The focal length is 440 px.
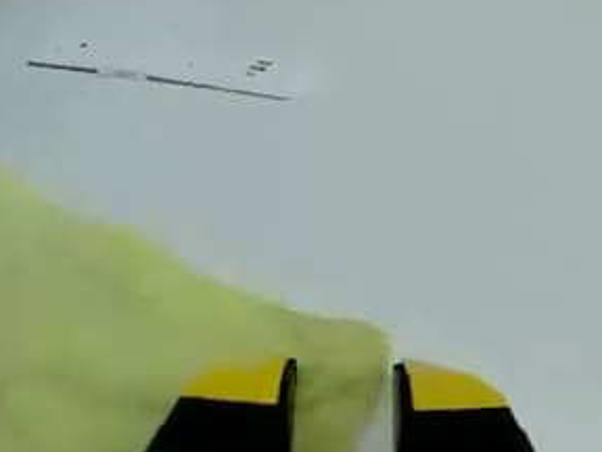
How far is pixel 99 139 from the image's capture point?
0.775 feet

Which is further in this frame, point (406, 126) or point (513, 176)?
point (406, 126)

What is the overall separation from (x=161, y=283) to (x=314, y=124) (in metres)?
0.124

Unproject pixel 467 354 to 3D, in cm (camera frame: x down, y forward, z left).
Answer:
(4.3, 13.0, -5.2)

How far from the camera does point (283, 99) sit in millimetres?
254

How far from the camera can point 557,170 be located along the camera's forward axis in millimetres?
191

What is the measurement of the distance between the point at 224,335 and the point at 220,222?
2.23 inches

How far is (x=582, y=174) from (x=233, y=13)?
13.54 inches

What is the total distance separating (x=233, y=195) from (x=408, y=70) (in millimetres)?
162

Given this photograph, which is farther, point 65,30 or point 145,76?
point 65,30

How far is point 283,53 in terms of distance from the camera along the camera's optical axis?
0.307m

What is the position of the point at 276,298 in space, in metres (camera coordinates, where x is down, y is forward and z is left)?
(0.025, 0.152, 0.008)

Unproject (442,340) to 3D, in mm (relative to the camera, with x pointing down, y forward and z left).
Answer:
(38, 135, -45)

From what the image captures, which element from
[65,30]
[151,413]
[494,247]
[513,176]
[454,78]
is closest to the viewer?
[151,413]

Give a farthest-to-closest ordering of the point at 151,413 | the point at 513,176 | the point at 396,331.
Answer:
the point at 513,176 > the point at 396,331 > the point at 151,413

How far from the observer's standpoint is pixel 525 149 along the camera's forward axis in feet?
0.672

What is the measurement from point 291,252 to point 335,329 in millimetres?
39

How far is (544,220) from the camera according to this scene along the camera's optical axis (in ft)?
0.552

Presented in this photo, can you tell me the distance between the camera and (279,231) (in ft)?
0.579

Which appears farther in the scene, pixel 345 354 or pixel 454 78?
pixel 454 78

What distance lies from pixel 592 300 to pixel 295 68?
0.234m

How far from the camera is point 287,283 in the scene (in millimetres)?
157

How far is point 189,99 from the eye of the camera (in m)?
0.262
